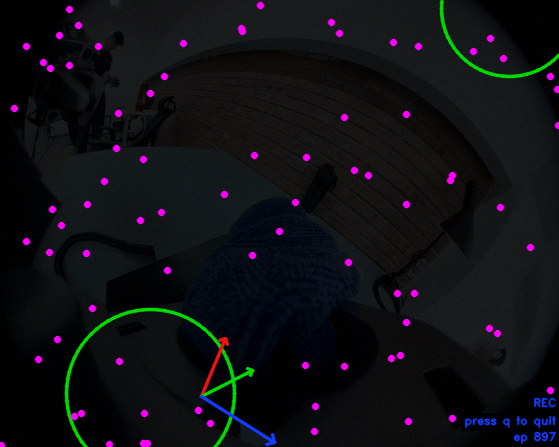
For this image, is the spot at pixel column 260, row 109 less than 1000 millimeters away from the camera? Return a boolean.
True
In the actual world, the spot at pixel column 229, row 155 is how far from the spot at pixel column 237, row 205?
512 millimeters.
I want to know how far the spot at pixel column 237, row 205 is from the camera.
366 millimeters.
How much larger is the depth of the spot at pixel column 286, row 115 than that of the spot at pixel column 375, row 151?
113 millimeters.
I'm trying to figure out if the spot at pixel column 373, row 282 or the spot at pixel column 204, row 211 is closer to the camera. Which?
The spot at pixel column 204, row 211.
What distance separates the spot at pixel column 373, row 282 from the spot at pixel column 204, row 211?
567 millimeters.
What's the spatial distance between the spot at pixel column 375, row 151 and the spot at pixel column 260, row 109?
592 millimeters.
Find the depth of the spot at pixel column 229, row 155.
699 millimeters.
